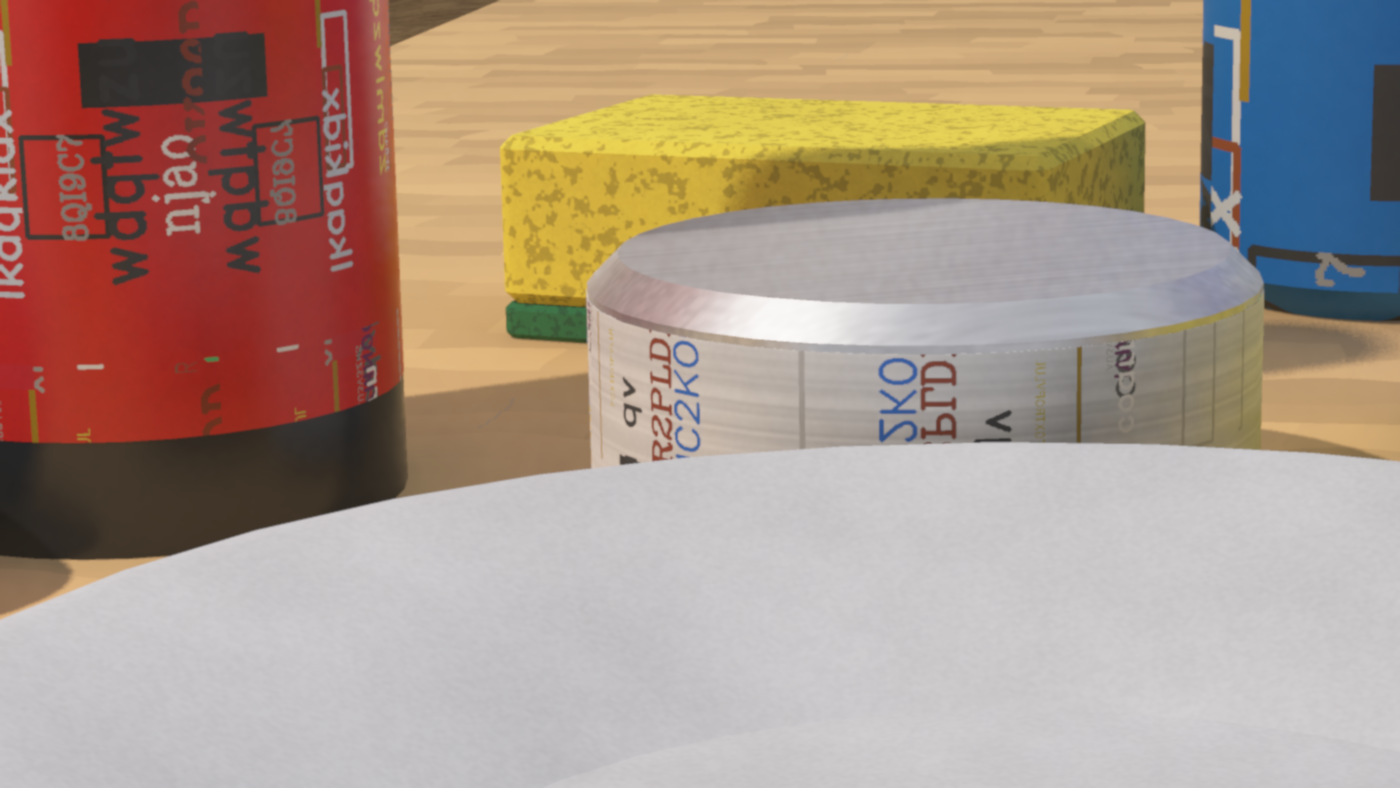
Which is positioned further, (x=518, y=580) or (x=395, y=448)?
(x=395, y=448)

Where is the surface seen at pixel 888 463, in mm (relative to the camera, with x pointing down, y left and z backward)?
(8, -21, -326)

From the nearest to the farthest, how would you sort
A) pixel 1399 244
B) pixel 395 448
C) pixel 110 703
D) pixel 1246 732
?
pixel 110 703, pixel 1246 732, pixel 395 448, pixel 1399 244

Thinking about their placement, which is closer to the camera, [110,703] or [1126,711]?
[110,703]

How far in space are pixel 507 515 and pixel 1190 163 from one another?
39.5 centimetres

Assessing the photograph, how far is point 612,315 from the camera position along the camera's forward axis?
358mm

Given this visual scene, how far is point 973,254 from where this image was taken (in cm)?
36.7

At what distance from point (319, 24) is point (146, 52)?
24 millimetres

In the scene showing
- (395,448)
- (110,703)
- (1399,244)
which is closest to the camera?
(110,703)

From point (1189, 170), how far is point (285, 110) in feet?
1.124

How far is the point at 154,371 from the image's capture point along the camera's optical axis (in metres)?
0.363

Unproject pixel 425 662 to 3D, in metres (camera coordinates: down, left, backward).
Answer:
(0.026, 0.027, -0.286)

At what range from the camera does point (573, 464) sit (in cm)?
41.1

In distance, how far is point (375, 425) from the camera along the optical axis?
0.387 metres

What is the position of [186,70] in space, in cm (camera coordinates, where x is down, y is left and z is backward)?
(-3.9, 6.2, -35.7)

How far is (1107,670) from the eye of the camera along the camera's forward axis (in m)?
0.296

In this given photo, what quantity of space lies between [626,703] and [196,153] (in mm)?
107

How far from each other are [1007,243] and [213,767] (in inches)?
5.91

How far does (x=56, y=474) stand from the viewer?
1.199ft

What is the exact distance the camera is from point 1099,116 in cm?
49.9

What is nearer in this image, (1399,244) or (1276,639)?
(1276,639)

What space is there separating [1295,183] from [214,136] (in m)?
0.206

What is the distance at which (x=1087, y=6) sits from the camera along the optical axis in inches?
41.56
